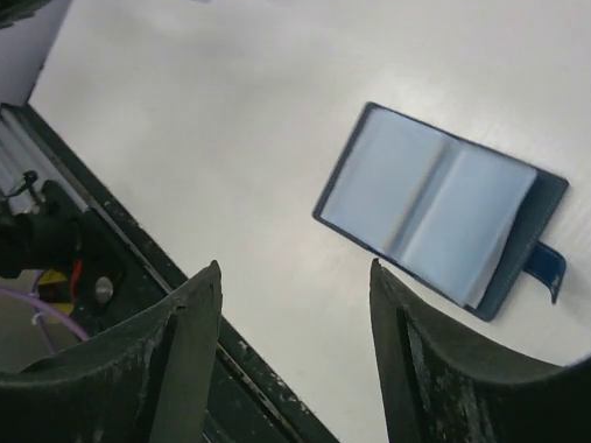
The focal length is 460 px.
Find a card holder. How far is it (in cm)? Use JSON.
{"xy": [438, 203], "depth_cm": 31.4}
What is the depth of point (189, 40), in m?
0.477
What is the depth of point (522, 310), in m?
0.292
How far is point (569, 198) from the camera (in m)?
0.285
